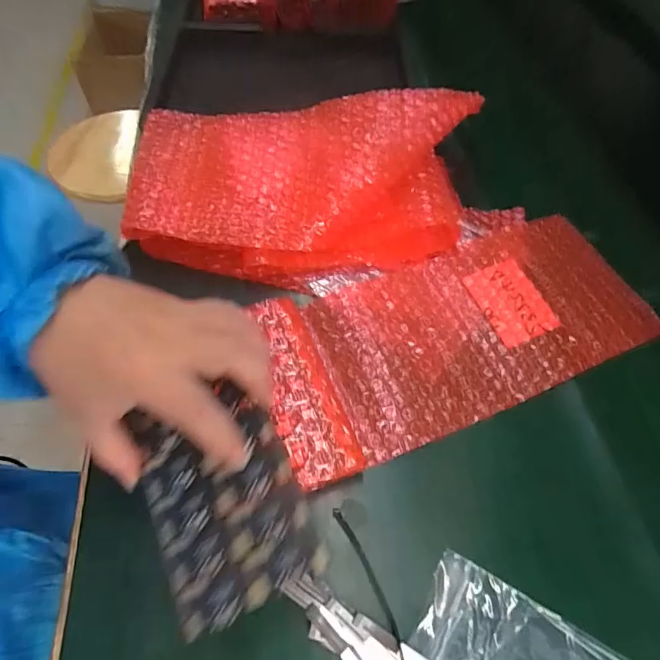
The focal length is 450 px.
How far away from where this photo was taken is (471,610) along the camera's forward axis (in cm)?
25.4

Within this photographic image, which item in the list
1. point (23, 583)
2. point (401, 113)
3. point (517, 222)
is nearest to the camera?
point (23, 583)

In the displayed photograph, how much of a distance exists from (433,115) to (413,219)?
0.300 feet

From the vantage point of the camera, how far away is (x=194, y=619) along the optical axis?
0.213 metres

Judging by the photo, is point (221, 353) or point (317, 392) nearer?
point (221, 353)

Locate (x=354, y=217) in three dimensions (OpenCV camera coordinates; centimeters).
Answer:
(2.1, -9.5, 37.6)

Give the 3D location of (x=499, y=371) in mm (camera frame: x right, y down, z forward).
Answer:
(129, 32, 340)

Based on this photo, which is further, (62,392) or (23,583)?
(23,583)

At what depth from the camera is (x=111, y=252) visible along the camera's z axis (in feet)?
0.842

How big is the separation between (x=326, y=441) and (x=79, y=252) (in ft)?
0.590

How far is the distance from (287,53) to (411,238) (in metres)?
0.379

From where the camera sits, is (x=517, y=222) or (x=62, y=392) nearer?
(x=62, y=392)

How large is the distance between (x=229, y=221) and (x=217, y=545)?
25.2 centimetres

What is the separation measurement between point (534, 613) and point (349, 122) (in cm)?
37.3

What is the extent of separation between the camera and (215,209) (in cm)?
38.1

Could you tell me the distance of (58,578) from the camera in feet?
0.887

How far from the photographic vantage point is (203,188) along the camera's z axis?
1.271 ft

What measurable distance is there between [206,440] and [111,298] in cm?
8.9

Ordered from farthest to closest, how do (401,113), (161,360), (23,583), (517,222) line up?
(517,222) → (401,113) → (23,583) → (161,360)

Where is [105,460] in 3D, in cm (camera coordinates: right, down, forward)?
(-11.7, 6.8, 23.1)

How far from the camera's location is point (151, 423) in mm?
250

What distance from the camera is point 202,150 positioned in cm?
40.6

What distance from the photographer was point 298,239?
36.8 centimetres
